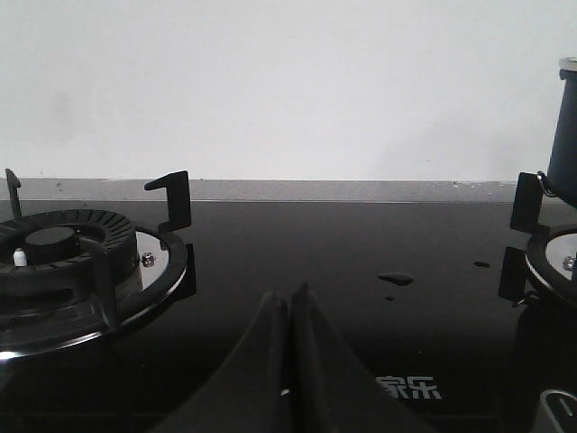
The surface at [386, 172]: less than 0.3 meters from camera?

No.

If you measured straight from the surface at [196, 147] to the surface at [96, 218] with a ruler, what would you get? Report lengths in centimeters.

About 21.9 centimeters apart.

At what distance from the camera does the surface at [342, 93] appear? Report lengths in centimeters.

Maybe 53.5 centimeters.

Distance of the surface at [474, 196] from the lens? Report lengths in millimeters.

Roughly 514 millimeters.

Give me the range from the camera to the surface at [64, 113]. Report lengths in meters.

Somewhere near 0.543 meters.

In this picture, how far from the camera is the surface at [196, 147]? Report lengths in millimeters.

The camera is 557 millimeters from the surface at [196, 147].

